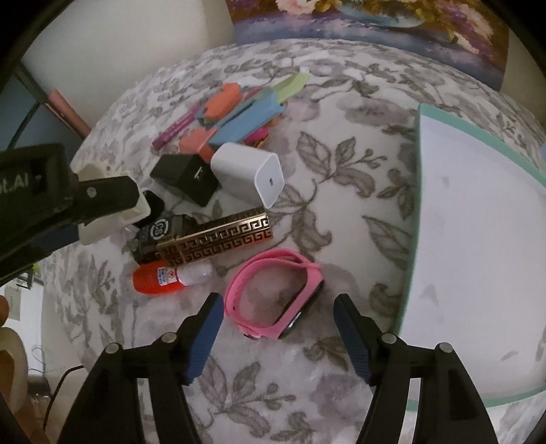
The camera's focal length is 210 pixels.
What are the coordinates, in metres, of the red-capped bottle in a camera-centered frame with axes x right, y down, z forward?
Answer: (-0.088, 0.029, 0.140)
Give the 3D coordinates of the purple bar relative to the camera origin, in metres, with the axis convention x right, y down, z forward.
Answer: (-0.133, -0.141, 0.223)
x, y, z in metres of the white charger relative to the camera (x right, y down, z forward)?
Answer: (-0.018, -0.041, 0.125)
